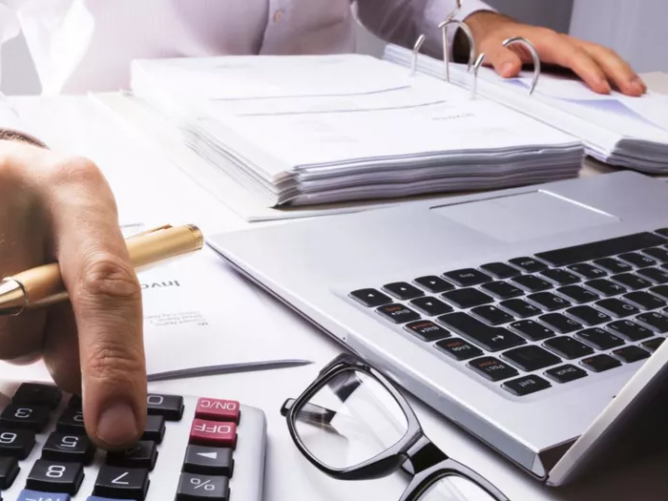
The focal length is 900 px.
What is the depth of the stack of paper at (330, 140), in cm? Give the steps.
Endpoints: (187, 145), (574, 137)
True size ≈ 28.8 cm
Size in pixels = sqrt((574 - 187)^2 + (145 - 137)^2) = 387 px
Distance = focal length * true size / size in pixels = 900 * 28.8 / 387 = 67.0 cm
